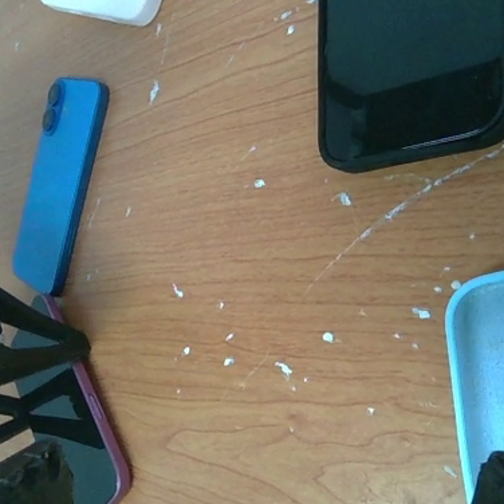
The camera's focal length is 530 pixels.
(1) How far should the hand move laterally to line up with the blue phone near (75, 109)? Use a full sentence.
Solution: Laterally, the blue phone lies away from the gripper tips by 13.3 centimetres left.
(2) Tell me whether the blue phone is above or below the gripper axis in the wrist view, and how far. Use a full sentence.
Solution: The gripper's vertical error to the blue phone, expressed in its own frame, is 1.8 centimetres up.
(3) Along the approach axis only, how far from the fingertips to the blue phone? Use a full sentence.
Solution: The forward offset of the blue phone from the gripper's fingertips along the tool axis is 29.1 centimetres.
